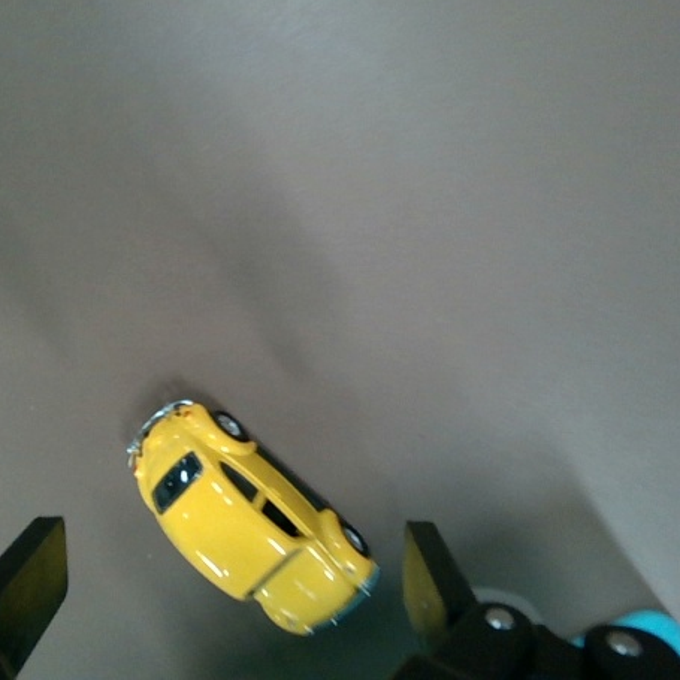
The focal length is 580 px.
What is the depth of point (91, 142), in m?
0.237
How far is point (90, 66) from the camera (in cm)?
23.2
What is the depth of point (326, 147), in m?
0.226
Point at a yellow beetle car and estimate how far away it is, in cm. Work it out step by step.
Position in the image: (250, 531)
Edge pixels: (142, 427), (346, 613)
Size in the image = sqrt((346 - 142)^2 + (613 - 427)^2) = 276 px
Physical size ≈ 11.2 cm
Depth = focal length * physical size / size in the image = 580 * 11.2 / 276 = 23.5 cm
